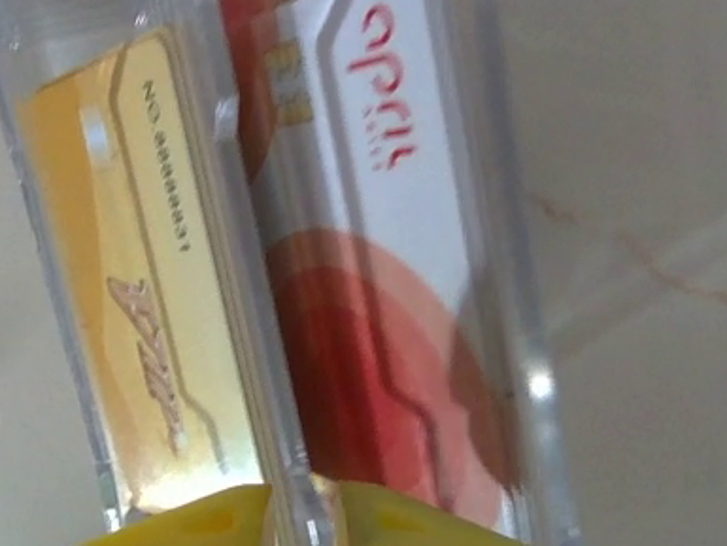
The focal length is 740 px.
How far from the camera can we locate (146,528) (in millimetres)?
76

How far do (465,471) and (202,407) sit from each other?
4.2 cm

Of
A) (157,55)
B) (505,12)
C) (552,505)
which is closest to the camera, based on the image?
(157,55)

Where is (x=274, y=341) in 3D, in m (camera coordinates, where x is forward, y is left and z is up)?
(0.101, 0.012, -0.009)

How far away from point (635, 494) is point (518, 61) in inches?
3.64

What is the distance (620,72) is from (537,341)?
0.177 ft

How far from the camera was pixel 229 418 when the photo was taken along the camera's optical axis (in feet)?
0.36

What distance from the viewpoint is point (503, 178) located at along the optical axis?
0.481 ft

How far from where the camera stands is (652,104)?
14.4 centimetres

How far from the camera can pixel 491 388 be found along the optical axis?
0.09 meters

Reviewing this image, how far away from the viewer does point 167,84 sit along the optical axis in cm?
9.7

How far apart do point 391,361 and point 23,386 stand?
94mm

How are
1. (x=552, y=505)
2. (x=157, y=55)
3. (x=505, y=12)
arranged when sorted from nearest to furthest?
(x=157, y=55) < (x=505, y=12) < (x=552, y=505)

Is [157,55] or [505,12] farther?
[505,12]

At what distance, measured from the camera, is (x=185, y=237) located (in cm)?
10.5

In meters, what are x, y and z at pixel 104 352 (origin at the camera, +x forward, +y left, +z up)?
(0.138, 0.050, -0.015)

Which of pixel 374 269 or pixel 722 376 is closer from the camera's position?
pixel 374 269

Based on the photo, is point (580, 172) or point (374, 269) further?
point (580, 172)

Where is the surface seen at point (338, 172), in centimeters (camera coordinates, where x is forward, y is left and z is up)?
(10.0, 0.3, 1.3)

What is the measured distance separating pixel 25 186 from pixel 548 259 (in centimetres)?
10.6

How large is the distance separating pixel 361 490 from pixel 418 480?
0.02 meters

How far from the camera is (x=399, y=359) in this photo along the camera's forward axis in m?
0.10

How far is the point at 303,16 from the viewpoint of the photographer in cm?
9.7
